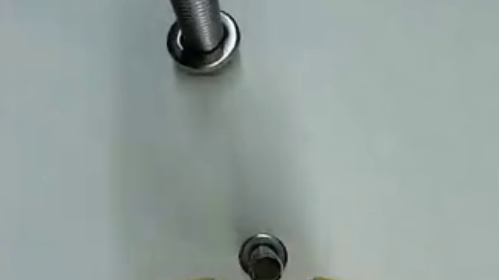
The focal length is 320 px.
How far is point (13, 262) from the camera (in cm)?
14.1
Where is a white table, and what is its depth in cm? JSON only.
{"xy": [473, 51], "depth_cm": 17.2}
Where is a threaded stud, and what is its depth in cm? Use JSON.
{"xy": [196, 8], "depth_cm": 13.0}
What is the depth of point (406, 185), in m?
0.150
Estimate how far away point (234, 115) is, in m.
0.162
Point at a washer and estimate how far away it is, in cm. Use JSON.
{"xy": [264, 259], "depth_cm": 12.7}
